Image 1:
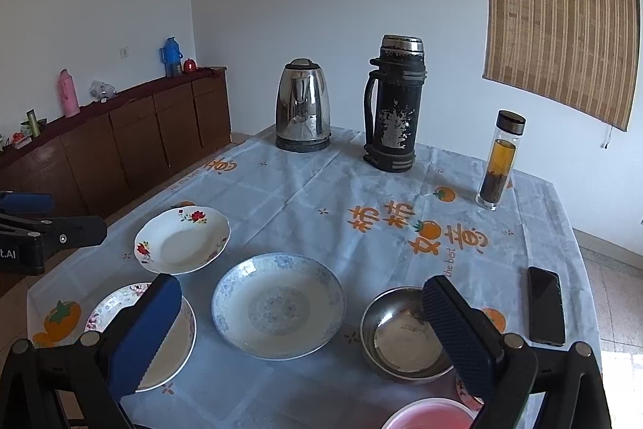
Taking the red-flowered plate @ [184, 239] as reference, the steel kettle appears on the right side in the photo.
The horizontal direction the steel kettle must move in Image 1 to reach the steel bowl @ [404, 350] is right.
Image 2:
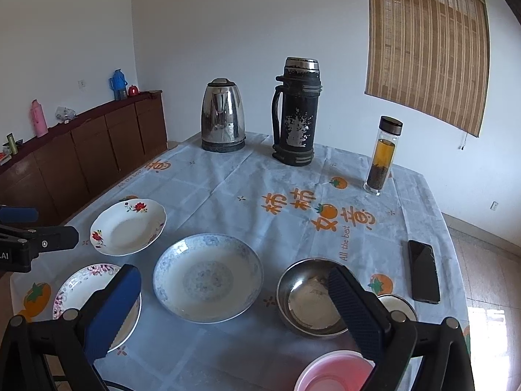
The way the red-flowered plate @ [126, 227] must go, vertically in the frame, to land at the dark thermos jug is up.
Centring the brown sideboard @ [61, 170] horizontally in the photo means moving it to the right.
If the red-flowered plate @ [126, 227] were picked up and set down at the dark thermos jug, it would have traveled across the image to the right.
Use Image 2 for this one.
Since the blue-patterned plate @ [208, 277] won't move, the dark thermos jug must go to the left in the image to meet it.
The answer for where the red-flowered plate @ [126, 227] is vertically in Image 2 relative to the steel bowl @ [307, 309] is up.
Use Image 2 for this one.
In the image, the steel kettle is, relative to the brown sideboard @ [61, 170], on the right.
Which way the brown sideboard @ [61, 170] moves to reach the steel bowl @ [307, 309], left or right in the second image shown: right.
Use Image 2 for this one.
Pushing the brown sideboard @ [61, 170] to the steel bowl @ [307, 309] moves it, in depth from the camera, closer
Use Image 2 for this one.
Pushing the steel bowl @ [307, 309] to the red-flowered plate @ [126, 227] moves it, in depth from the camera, farther
